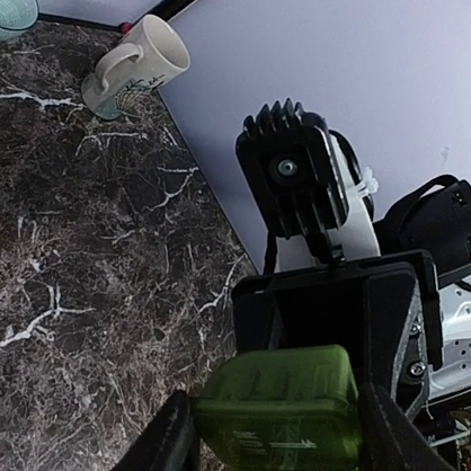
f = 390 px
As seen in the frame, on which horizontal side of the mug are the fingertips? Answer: right
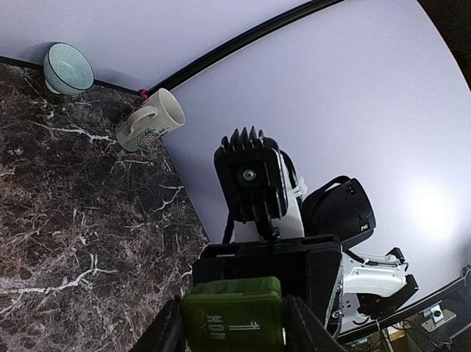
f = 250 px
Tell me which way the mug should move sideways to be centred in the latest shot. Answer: right
